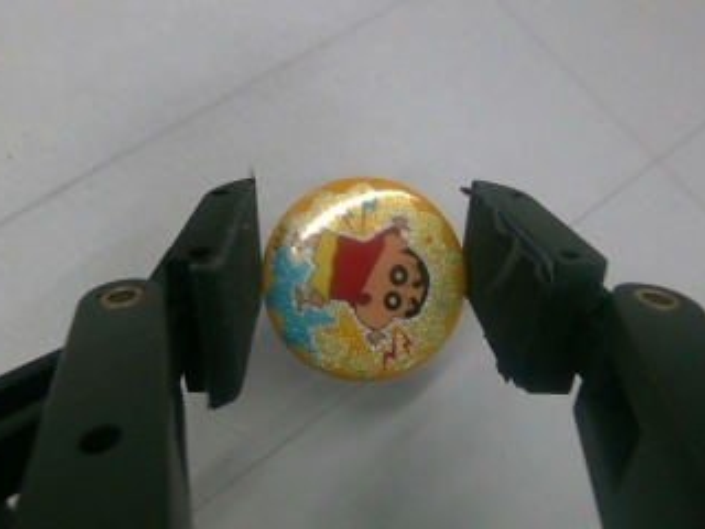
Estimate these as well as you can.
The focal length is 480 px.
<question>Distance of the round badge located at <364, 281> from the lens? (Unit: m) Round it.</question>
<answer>roughly 0.09 meters</answer>
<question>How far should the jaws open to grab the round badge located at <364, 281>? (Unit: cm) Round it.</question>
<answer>roughly 4 centimeters</answer>
